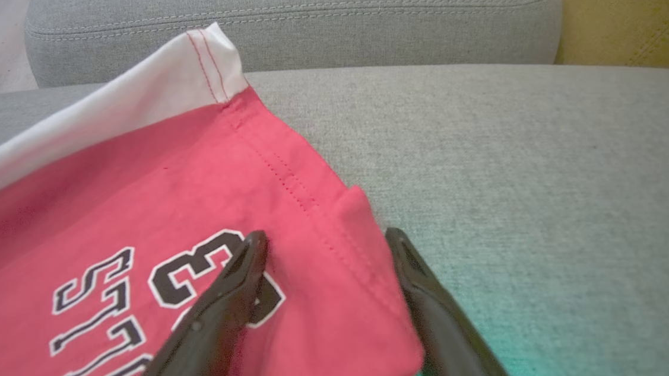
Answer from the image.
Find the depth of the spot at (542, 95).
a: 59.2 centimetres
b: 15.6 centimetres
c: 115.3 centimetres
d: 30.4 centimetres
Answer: b
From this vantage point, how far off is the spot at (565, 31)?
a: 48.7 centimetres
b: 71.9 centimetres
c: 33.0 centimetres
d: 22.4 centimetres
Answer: c
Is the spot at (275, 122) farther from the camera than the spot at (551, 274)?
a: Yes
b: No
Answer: a
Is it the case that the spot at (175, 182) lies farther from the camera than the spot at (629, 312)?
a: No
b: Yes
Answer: b
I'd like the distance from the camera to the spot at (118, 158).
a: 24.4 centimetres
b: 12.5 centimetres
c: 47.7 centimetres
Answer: b
